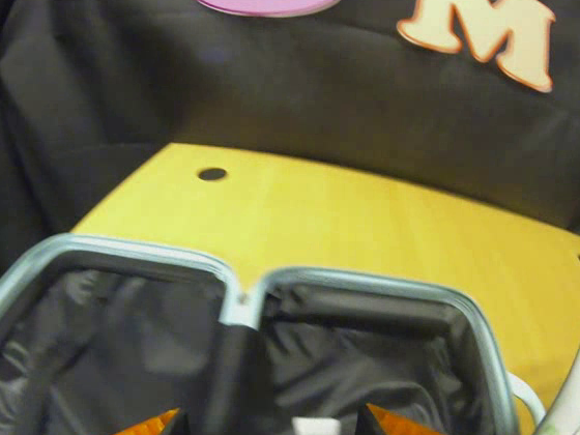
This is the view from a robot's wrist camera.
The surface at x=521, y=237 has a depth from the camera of 57.2 centimetres.
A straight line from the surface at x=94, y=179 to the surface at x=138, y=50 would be 36.4 centimetres long.
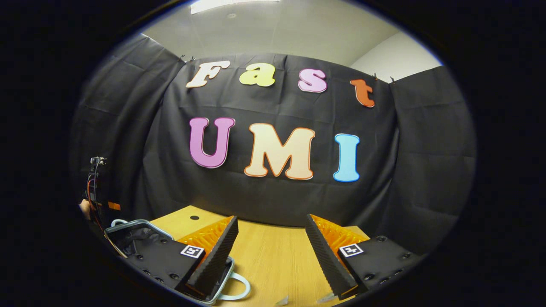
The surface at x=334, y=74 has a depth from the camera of 76.2 centimetres.
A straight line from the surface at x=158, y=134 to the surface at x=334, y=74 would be 136.9 centimetres long.
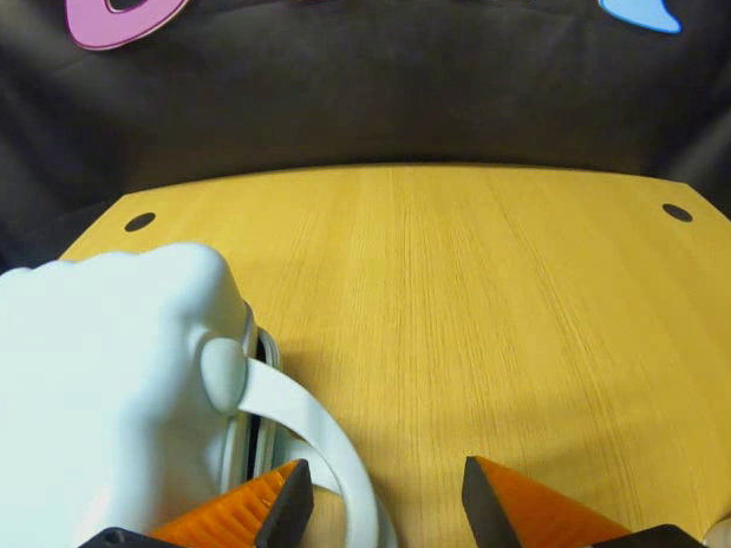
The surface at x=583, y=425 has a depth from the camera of 21.2 centimetres.
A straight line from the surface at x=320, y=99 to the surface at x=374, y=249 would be 28.1 centimetres long.
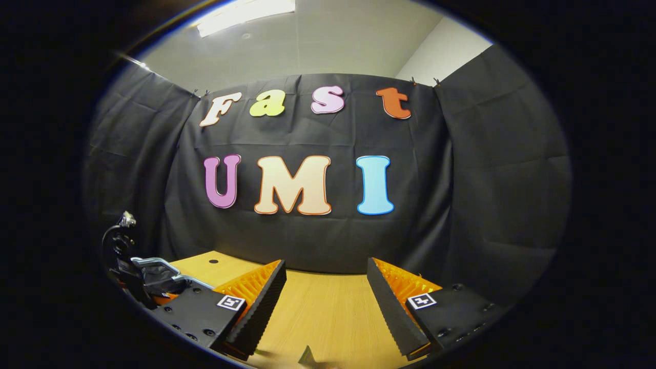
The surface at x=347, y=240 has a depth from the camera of 72.7 centimetres.
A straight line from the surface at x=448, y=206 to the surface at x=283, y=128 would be 104.5 centimetres long.
